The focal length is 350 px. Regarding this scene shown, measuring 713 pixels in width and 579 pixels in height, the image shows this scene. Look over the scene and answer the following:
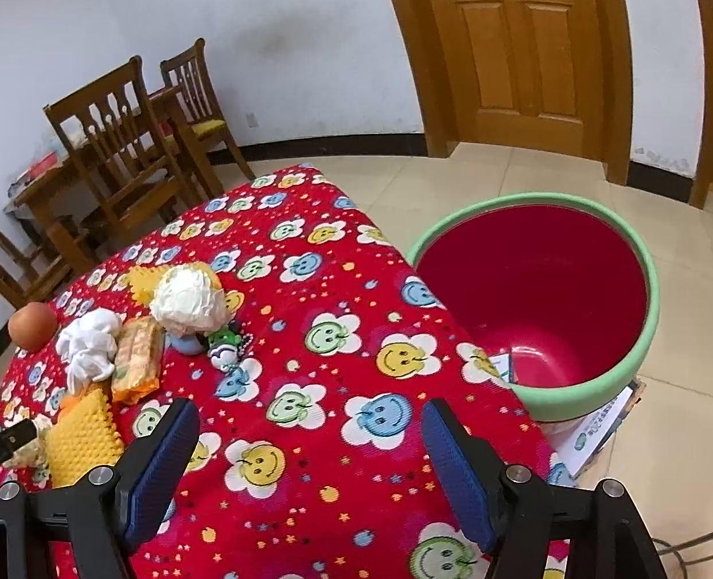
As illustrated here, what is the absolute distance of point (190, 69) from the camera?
1.471 metres

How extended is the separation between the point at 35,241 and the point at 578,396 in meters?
2.652

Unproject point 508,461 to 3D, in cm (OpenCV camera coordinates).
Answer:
(7.6, 8.1, 14.7)

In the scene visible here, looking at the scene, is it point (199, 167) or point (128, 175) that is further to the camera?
point (199, 167)

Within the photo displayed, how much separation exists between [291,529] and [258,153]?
7.786ft

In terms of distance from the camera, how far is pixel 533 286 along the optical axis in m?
0.415

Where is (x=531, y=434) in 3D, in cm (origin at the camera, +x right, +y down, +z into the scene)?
(9.1, 7.1, 15.5)

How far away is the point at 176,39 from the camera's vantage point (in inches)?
66.34

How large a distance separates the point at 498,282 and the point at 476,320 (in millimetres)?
66

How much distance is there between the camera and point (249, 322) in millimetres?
266

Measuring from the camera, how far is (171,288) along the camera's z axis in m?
0.215

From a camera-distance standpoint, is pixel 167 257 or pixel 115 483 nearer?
pixel 115 483

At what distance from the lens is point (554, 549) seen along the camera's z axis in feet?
0.357

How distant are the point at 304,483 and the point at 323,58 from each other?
1848 millimetres

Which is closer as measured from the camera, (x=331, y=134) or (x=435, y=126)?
(x=435, y=126)

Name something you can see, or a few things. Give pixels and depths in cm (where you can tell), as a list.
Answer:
- tablecloth (321, 489): 16.1 cm
- small green toy (226, 347): 23.4 cm
- snack packet (137, 358): 23.8 cm
- white tissue (89, 347): 22.6 cm
- wooden door (510, 31)
- cream wad (189, 297): 21.2 cm

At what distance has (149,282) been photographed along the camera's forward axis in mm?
265

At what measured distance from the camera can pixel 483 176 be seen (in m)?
1.433
